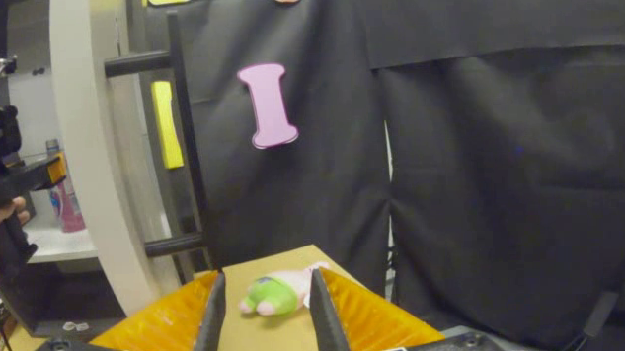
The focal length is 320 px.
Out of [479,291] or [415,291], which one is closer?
[479,291]

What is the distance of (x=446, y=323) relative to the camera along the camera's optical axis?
126.8 centimetres

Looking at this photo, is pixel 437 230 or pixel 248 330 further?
pixel 437 230

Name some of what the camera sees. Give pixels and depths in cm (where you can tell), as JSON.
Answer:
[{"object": "green plush toy", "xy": [271, 292], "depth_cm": 65.8}, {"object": "door handle", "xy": [182, 134]}, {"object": "open cabinet door", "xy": [88, 114]}]

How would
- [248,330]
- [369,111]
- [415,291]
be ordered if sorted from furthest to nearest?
[415,291]
[369,111]
[248,330]

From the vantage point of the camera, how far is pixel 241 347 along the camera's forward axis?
0.59 m

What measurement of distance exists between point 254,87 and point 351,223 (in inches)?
27.07

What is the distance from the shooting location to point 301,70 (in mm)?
1015

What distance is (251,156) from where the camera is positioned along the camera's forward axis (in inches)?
39.41

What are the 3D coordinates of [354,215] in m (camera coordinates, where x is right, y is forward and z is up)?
(0.170, 1.230, -0.179)

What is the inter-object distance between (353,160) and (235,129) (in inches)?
17.94

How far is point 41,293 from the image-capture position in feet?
1.60

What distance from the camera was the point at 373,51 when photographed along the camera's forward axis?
3.543 ft

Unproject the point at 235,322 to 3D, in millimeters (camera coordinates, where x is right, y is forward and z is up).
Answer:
(-167, 668, -407)

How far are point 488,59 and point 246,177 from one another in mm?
869

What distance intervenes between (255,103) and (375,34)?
53.8cm

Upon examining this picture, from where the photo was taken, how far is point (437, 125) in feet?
3.29

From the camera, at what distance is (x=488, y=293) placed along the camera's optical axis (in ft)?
3.33
